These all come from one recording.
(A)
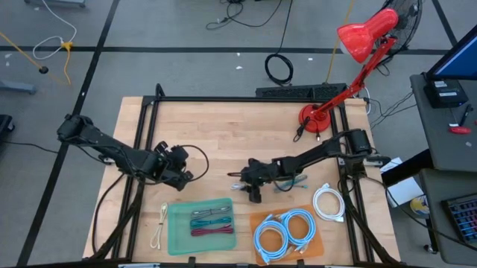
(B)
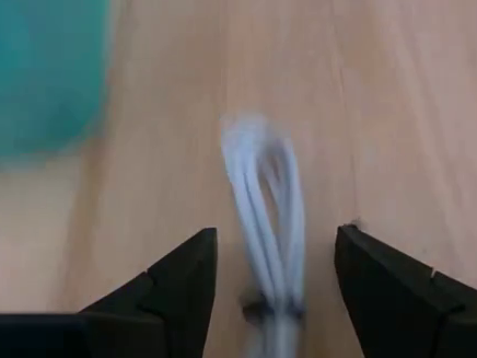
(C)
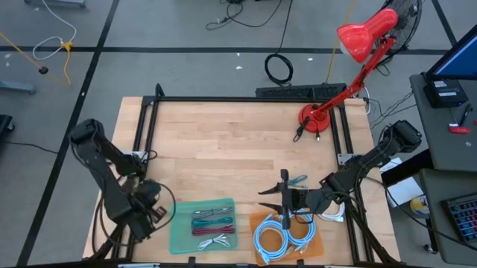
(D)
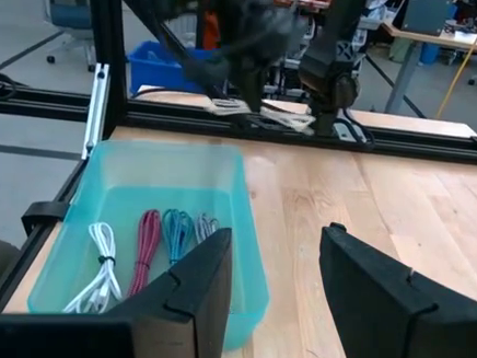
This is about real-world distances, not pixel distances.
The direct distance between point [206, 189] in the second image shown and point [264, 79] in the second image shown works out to 2.0 inches.
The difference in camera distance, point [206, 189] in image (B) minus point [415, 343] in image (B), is 2.5 inches.
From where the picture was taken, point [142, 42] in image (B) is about 6.4 inches away.
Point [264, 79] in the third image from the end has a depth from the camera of 5.7 inches.
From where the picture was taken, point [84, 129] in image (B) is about 5.8 inches away.
